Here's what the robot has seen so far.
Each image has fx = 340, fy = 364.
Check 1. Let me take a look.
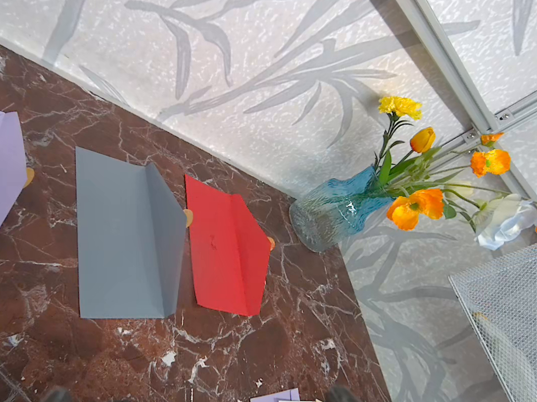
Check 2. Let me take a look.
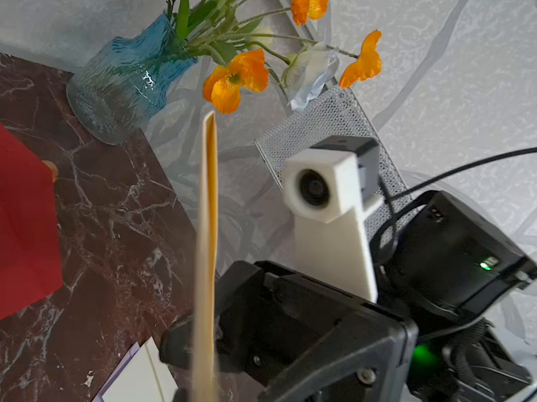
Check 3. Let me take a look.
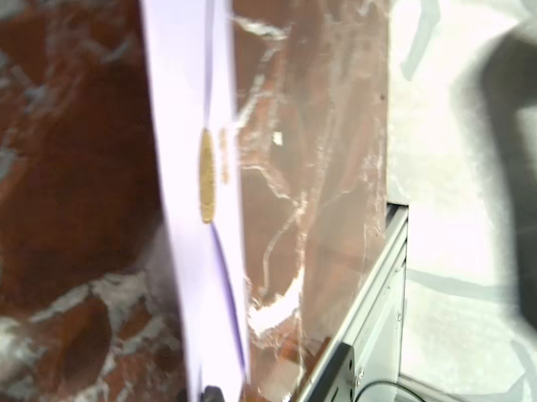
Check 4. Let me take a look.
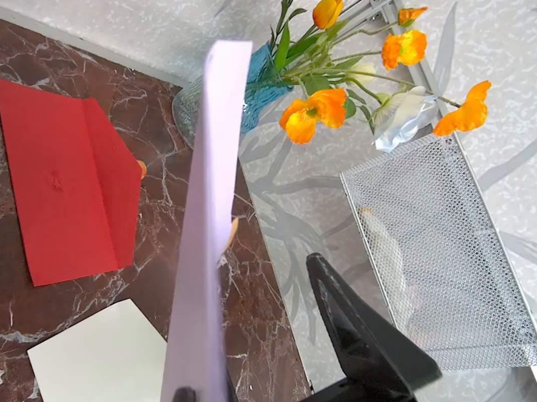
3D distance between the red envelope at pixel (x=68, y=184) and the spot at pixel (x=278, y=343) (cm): 48.8
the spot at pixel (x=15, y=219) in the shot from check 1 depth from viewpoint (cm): 31.5
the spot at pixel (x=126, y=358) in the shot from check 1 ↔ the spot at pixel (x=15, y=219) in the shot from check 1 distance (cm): 18.6
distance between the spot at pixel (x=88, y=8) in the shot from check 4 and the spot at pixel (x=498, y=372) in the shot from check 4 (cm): 87.9
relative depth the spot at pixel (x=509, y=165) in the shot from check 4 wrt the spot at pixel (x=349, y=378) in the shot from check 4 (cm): 45.1
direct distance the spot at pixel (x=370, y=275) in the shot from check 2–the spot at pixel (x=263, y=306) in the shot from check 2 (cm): 6.8
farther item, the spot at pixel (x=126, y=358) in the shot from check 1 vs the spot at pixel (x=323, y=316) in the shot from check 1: spot at pixel (x=323, y=316) in the shot from check 1
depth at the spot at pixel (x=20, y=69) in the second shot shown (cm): 42.3
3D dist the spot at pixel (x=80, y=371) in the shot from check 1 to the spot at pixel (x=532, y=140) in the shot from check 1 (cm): 94.4
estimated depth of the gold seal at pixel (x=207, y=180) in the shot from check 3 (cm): 13.6
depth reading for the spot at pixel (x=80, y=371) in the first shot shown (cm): 30.1
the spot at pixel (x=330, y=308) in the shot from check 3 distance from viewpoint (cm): 28.8
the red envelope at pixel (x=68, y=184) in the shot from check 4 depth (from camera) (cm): 36.5
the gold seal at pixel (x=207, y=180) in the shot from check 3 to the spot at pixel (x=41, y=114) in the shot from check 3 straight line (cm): 6.8
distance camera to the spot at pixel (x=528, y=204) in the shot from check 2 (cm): 71.2
